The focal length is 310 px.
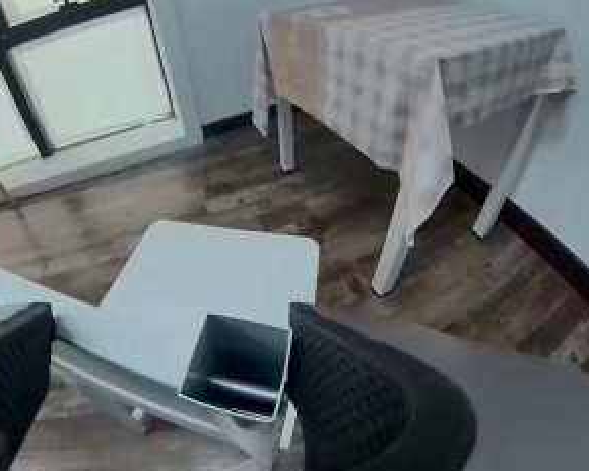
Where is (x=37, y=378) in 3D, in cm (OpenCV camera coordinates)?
(-6.9, 4.8, 7.0)

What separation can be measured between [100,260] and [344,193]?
1.09m

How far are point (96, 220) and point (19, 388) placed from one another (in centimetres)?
148.4

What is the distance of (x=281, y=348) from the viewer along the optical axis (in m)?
0.10

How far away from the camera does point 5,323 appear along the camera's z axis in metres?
0.06

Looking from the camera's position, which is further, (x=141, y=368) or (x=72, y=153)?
(x=72, y=153)

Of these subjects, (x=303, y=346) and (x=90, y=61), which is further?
(x=90, y=61)

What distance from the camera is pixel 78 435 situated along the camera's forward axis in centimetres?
70.8

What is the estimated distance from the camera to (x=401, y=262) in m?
0.99

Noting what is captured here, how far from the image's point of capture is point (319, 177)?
1497 mm

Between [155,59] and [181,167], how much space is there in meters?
0.71

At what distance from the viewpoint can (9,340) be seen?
0.180 feet

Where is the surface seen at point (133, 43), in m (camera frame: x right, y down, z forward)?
(-0.867, -1.099, 1.368)

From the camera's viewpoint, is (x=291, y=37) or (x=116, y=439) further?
(x=291, y=37)

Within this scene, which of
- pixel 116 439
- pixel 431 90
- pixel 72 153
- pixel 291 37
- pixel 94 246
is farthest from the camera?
pixel 72 153

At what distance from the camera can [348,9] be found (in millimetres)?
857

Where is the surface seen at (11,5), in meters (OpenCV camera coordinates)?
(-1.425, -1.204, 0.850)

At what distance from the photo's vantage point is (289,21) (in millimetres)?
846

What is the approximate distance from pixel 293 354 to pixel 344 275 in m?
1.07

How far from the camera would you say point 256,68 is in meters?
1.15

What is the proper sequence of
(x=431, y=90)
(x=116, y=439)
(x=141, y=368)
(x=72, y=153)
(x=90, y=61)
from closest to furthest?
(x=141, y=368) → (x=431, y=90) → (x=116, y=439) → (x=90, y=61) → (x=72, y=153)

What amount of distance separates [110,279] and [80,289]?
0.13 meters

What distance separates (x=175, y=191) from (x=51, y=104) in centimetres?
102.2
